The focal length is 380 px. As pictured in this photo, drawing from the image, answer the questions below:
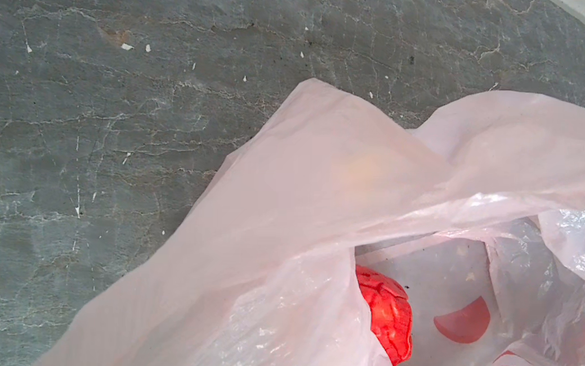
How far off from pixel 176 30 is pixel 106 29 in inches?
1.89

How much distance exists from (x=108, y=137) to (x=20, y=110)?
0.052 m

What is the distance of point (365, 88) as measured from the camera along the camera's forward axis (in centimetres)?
34.6

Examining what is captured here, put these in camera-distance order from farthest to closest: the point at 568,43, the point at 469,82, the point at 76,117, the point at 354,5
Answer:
1. the point at 568,43
2. the point at 469,82
3. the point at 354,5
4. the point at 76,117

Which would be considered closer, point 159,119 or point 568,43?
point 159,119

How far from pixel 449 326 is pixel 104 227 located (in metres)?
0.292

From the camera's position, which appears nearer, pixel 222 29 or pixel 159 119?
pixel 159 119

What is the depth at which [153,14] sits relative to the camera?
0.283 meters

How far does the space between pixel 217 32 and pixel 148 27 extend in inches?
1.99

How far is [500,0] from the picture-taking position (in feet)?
1.461

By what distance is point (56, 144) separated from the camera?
0.801ft

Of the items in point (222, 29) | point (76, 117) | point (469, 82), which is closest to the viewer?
point (76, 117)

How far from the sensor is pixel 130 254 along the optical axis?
24.9cm

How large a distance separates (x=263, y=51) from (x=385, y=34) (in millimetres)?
132

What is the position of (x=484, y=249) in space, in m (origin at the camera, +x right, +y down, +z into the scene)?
(0.186, 0.060, 0.363)

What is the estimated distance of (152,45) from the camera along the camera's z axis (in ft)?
0.916

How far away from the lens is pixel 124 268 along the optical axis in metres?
0.246

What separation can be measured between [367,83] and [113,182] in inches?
9.00

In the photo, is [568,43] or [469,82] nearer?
[469,82]

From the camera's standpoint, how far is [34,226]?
0.231 m

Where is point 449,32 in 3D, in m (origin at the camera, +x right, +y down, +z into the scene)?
(0.166, -0.148, 0.402)

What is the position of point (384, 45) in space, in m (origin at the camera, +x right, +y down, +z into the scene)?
(0.089, -0.123, 0.365)

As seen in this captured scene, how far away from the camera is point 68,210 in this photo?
9.44 inches
